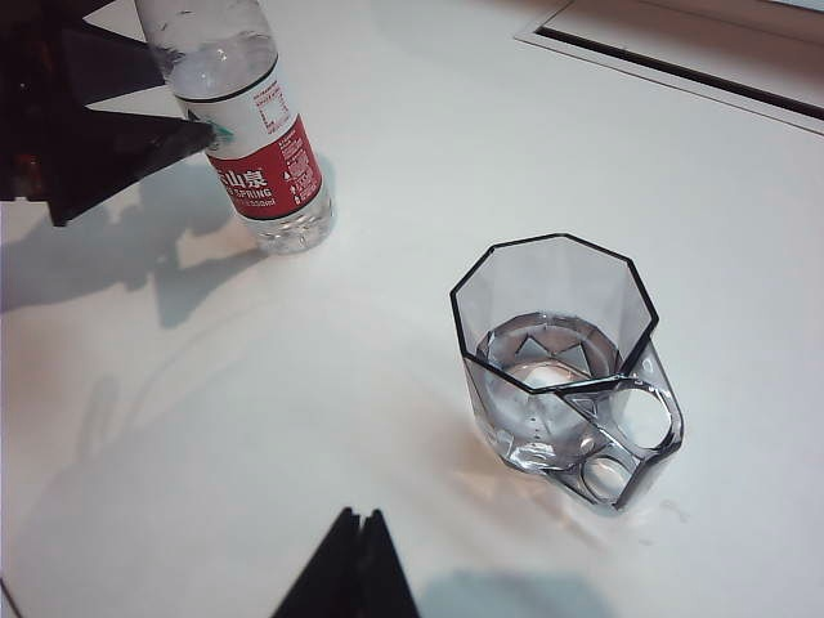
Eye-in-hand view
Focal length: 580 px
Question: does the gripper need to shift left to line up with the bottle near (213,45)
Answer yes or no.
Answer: yes

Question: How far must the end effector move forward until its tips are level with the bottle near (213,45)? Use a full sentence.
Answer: Only counting the approach direction, the bottle near (213,45) is forward of the fingertip plane by 24.3 centimetres.

